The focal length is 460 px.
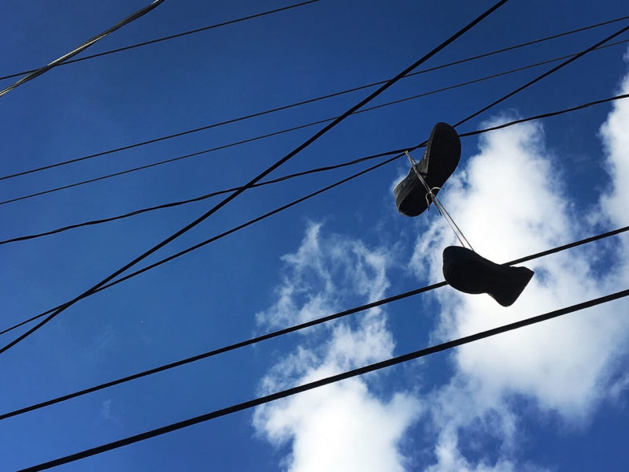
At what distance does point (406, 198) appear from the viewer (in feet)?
11.1

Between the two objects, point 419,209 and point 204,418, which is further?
point 419,209

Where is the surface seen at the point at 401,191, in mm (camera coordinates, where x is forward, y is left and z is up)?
(3467, -648, 330)

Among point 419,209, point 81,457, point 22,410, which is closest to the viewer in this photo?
point 81,457

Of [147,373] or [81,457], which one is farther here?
[147,373]

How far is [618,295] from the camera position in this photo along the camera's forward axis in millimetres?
1980

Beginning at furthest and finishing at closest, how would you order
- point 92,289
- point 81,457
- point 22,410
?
point 92,289 > point 22,410 > point 81,457

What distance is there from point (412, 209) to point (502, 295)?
3.44 ft

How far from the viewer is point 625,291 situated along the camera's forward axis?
1.99 m

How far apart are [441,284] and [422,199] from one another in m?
1.04

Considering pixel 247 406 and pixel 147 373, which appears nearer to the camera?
pixel 247 406

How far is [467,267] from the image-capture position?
8.01 ft

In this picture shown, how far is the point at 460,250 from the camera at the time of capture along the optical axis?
8.18ft

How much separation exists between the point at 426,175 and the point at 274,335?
5.32 ft

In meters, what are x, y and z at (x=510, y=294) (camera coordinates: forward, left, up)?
(2.60, -1.10, -0.33)

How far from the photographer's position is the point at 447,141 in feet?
10.2

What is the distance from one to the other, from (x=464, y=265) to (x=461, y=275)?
64mm

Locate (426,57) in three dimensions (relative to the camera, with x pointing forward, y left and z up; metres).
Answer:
(2.12, -0.51, 0.81)

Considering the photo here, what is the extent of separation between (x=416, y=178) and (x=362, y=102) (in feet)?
3.99

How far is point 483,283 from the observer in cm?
252

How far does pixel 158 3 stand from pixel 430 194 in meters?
2.00

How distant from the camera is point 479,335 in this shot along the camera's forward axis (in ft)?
6.43

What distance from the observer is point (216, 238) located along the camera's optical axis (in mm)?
2890
